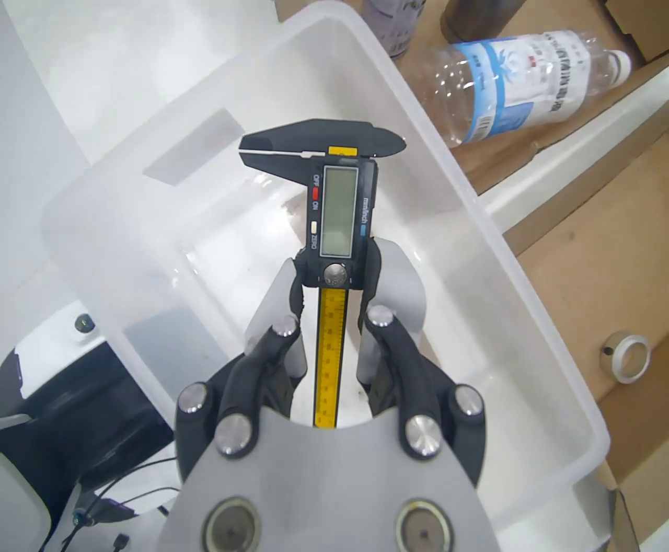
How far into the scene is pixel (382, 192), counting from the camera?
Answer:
Approximately 21.1cm.
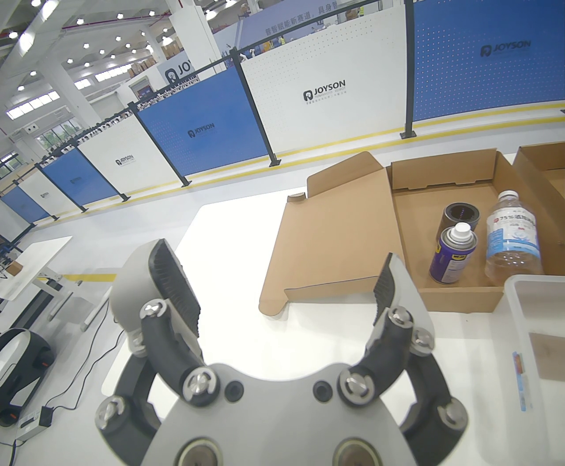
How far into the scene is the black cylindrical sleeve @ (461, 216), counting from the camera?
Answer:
Approximately 34.2cm.
